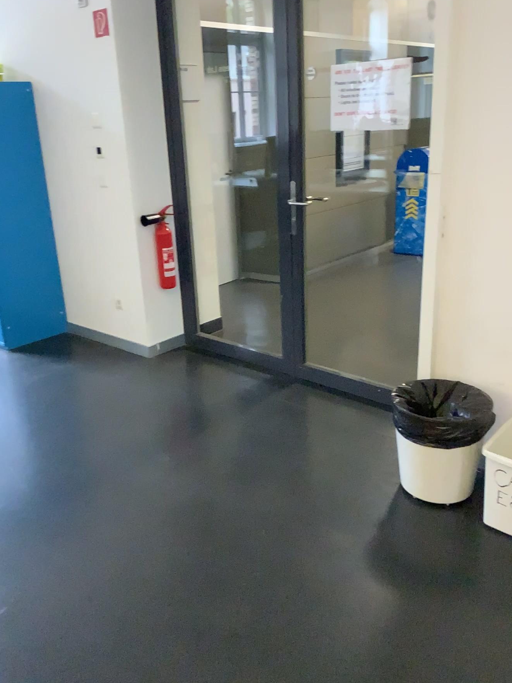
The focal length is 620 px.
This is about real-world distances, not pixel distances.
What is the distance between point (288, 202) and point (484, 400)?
150 centimetres

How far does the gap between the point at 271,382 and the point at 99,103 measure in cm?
197

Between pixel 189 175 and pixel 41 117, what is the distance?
114cm

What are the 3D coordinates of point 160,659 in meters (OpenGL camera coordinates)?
(-0.27, -0.92, -1.81)

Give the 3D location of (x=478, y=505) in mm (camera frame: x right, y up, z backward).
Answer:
(834, -614, -2361)

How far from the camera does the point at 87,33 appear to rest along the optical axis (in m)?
3.58

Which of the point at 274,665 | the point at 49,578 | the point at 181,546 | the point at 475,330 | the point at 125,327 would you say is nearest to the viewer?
the point at 274,665

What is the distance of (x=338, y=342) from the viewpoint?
4.10m

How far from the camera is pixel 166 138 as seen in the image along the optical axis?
3775 millimetres

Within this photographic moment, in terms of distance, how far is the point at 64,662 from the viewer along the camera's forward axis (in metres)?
1.81

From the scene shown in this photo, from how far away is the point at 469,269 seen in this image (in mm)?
2484

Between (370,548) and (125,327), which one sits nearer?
(370,548)

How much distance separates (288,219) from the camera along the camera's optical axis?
3.37 metres

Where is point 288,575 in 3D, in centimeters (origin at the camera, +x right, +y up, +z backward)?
(11, -79, -212)

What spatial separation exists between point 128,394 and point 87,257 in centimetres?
121

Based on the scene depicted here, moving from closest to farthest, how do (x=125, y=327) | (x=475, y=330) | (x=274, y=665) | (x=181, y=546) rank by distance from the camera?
1. (x=274, y=665)
2. (x=181, y=546)
3. (x=475, y=330)
4. (x=125, y=327)

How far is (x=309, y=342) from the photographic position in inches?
161

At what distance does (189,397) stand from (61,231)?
1.73 metres

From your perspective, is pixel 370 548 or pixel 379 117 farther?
pixel 379 117

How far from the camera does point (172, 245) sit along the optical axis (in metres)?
3.98

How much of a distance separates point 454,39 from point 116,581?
2268 mm

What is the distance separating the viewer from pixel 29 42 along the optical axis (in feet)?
13.0

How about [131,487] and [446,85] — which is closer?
[446,85]
